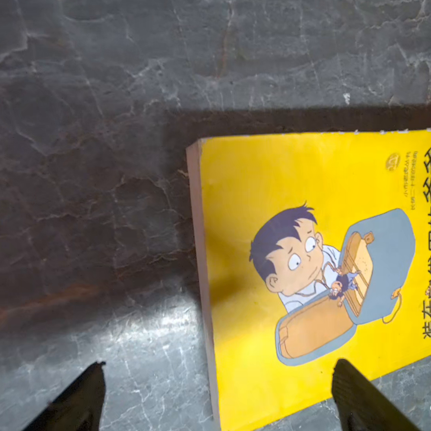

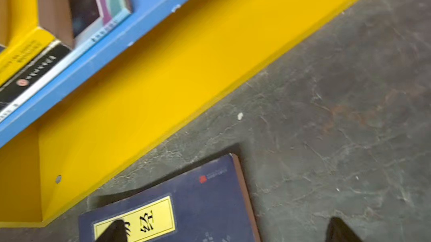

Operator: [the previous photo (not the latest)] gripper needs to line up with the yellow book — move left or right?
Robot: Right.
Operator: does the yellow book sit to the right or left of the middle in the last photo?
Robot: Left.
